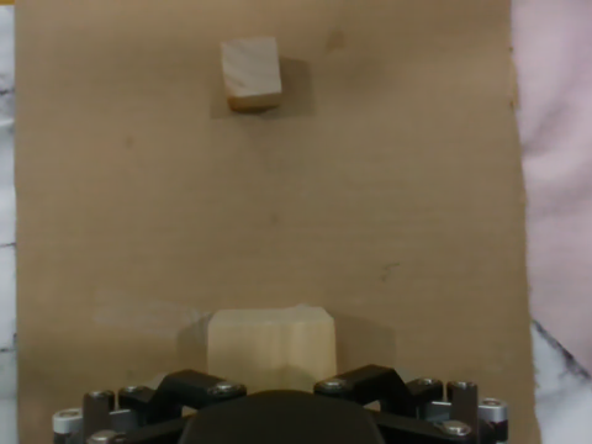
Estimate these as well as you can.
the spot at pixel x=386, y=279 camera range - 322 mm.
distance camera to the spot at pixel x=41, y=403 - 311 mm.
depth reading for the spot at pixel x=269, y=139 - 322 mm.
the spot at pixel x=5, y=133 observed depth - 319 mm.
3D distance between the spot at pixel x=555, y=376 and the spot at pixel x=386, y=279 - 113 mm.
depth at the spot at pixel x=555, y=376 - 327 mm.
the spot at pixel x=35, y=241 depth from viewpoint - 315 mm.
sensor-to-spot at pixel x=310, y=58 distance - 326 mm.
